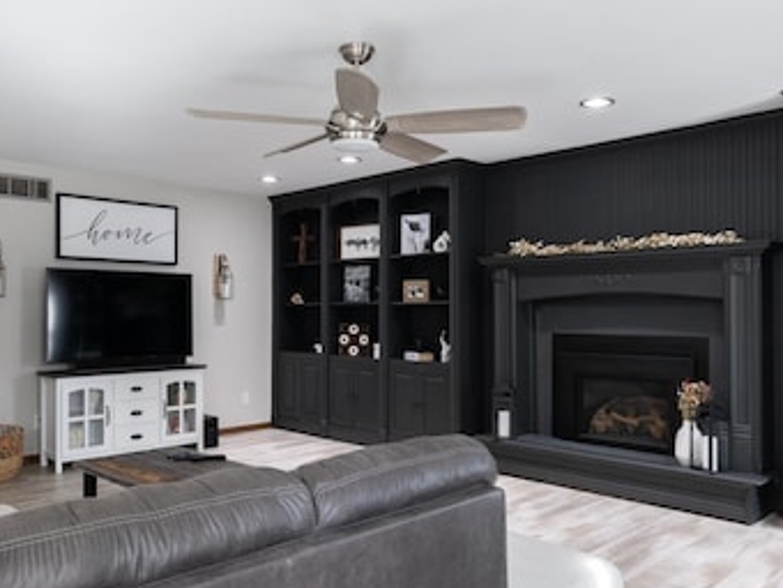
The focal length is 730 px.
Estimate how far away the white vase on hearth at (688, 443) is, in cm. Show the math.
Opposite edges: (691, 419), (691, 467)
Actual size ≈ 30.0 cm
Apparent size = 467 - 419 = 48 px
Depth = focal length · actual size / apparent size = 730 · 30.0 / 48 = 456.2 cm
